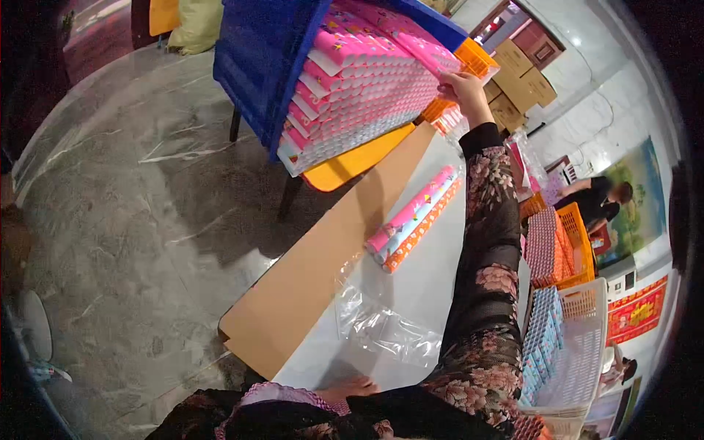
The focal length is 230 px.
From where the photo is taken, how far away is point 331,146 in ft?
1.737

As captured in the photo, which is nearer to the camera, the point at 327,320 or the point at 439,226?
the point at 327,320

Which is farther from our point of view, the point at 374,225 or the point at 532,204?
the point at 532,204

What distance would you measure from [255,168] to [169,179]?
41.9 cm

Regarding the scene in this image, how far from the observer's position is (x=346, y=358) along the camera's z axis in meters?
0.389

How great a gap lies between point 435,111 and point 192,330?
1295 mm

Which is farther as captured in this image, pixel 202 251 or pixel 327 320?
pixel 202 251

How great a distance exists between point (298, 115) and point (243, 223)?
23.58 inches

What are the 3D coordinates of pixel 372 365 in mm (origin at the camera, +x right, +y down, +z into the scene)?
(65, 314, 406)

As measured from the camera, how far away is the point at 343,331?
0.411 m

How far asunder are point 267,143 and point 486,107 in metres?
0.464

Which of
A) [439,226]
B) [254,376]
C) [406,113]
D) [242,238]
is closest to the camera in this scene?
[254,376]

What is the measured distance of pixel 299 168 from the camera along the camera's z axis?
505 millimetres

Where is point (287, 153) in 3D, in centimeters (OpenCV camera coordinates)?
(-11.9, -14.2, 47.2)

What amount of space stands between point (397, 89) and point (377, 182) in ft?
0.803

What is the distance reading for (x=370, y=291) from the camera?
0.471m

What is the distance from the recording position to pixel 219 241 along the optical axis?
772 mm

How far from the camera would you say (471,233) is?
10.72 inches

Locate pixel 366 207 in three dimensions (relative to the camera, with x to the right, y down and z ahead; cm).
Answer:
(5.5, -2.4, 51.1)

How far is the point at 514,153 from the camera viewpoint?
150.6 cm

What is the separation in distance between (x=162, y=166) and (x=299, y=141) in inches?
33.15

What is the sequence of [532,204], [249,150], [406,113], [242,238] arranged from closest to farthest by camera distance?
[406,113] → [242,238] → [249,150] → [532,204]

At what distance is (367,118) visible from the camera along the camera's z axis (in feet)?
1.711
